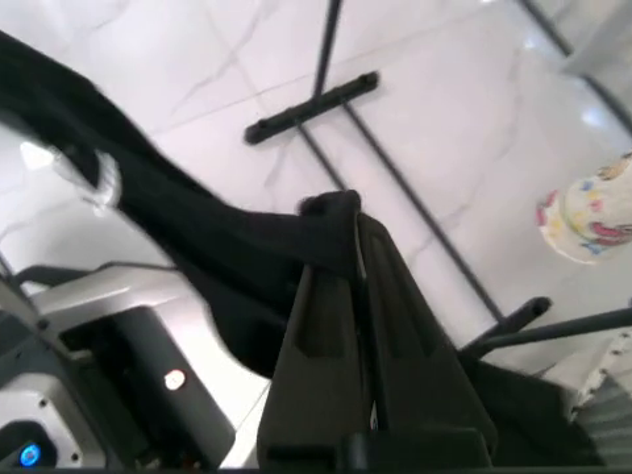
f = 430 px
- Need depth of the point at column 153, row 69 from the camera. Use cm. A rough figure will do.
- 110 cm
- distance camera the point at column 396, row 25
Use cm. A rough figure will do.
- 125 cm
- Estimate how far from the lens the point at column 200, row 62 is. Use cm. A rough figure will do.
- 113 cm
